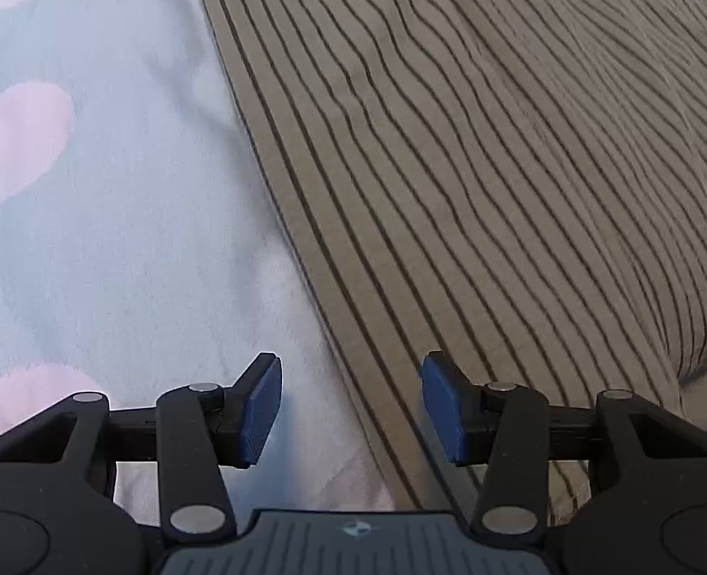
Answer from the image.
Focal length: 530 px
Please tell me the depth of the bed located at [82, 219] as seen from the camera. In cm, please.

19.8 cm

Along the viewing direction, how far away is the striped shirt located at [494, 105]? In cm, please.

24.2 cm

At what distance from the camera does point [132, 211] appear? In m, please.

0.203 m

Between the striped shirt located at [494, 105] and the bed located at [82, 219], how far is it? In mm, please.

196 mm

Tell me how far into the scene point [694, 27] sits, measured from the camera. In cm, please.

30.7 cm

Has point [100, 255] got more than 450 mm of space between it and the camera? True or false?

false

